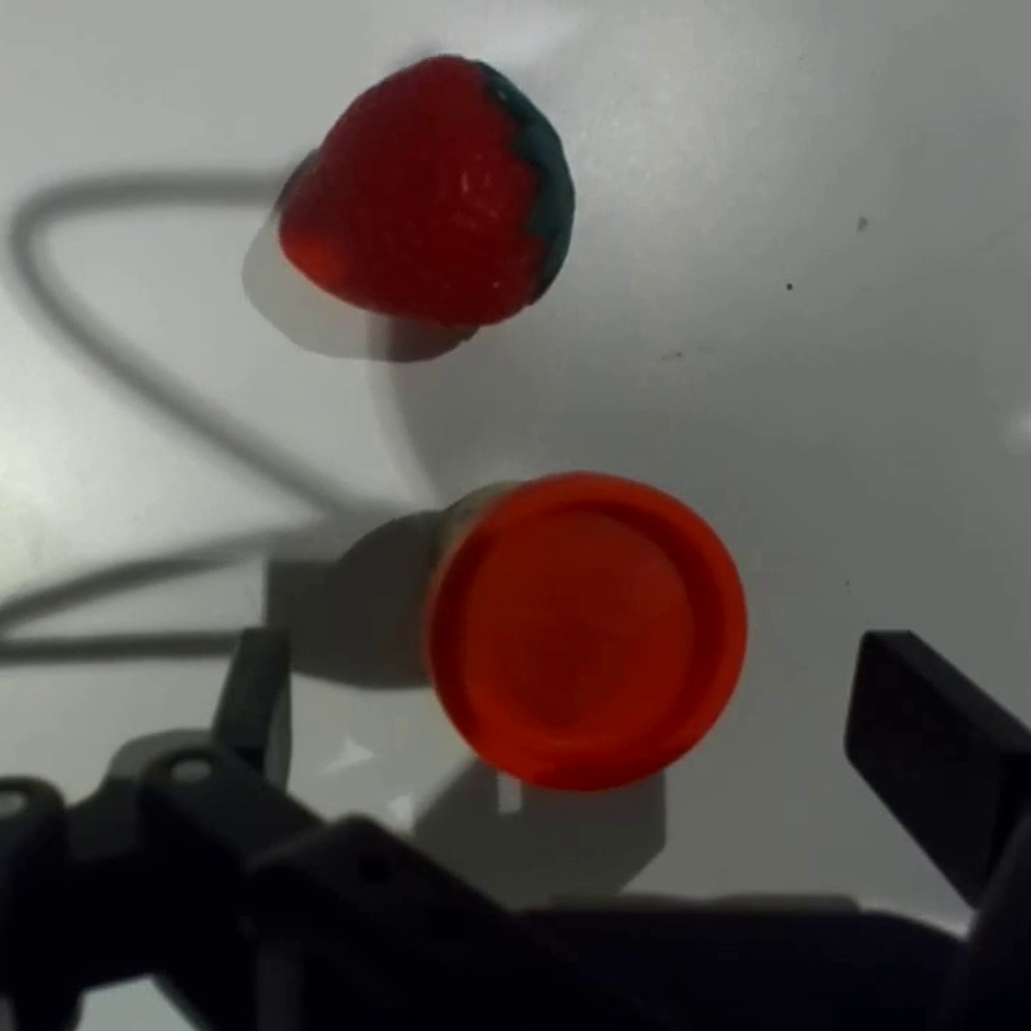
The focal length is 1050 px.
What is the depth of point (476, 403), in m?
0.211
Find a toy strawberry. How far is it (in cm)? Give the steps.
Position in the image: (433, 195)
Edges: (333, 128), (554, 277)
Apparent size = sqrt((554 - 333)^2 + (277 - 128)^2) = 267 px
Physical size: about 4.4 cm
Depth = focal length * physical size / apparent size = 1050 * 4.4 / 267 = 17.3 cm
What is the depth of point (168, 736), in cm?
21.5
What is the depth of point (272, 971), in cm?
9.6
